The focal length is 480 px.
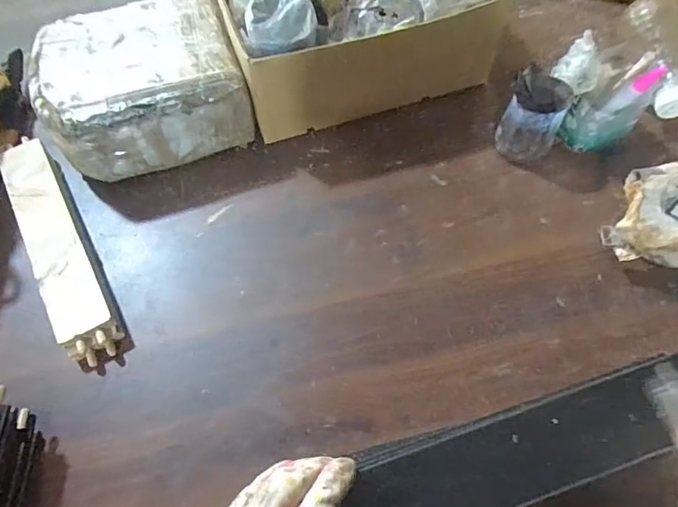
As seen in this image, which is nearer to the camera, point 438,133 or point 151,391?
point 151,391

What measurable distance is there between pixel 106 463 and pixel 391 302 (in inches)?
12.31

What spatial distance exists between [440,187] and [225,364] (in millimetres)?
315

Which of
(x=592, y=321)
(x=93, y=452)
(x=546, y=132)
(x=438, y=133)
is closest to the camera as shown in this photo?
(x=93, y=452)

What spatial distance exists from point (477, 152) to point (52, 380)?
535 millimetres

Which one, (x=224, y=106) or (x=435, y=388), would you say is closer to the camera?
(x=435, y=388)

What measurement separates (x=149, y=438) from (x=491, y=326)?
1.148 ft

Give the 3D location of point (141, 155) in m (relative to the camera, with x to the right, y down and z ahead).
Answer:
(-0.228, -0.112, 0.543)

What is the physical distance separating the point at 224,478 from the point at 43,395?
202mm

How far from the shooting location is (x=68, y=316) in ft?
1.466

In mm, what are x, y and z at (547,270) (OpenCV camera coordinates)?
(219, 19, 514)

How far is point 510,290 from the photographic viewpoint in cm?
50.5

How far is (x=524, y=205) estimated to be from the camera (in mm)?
556

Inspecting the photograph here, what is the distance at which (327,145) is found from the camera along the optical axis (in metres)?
0.595

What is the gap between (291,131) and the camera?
590 millimetres

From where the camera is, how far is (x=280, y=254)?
517 mm

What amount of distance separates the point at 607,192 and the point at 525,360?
0.232m

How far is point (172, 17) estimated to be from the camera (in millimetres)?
572

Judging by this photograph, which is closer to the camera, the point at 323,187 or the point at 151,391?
the point at 151,391

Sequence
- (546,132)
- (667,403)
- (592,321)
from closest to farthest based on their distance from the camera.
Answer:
(667,403), (592,321), (546,132)

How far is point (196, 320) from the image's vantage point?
0.488 meters

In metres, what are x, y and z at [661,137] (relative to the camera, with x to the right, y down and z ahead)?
(0.386, -0.138, 0.603)

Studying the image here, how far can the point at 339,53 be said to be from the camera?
538 millimetres
